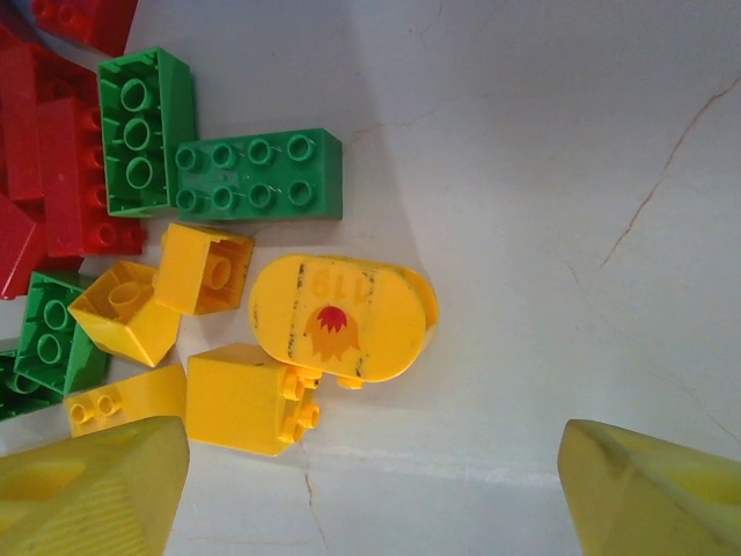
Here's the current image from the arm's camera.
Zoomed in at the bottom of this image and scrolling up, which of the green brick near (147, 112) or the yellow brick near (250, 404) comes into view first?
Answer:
the yellow brick
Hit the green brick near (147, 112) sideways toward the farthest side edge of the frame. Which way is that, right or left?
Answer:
right
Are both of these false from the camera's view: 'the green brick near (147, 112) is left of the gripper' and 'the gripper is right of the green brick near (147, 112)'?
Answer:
no
